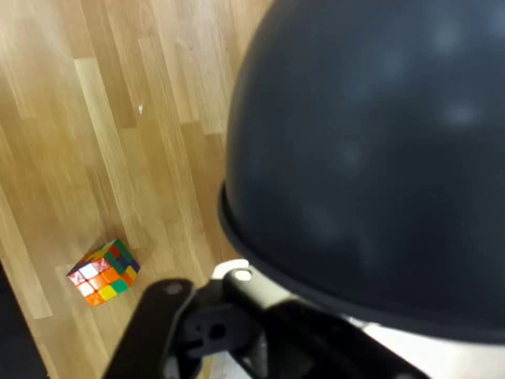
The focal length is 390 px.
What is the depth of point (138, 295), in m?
0.563
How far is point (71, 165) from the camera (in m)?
0.495
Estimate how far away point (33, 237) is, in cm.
51.6
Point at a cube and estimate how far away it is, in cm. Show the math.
Pixel: (103, 274)
Edges: (88, 252), (120, 292)
Size in the image = sqrt((120 - 88)**2 + (292 - 252)**2) = 51 px
Actual size ~ 7.0 cm
Distance = focal length * actual size / size in the image = 390 * 7.0 / 51 = 53.5 cm
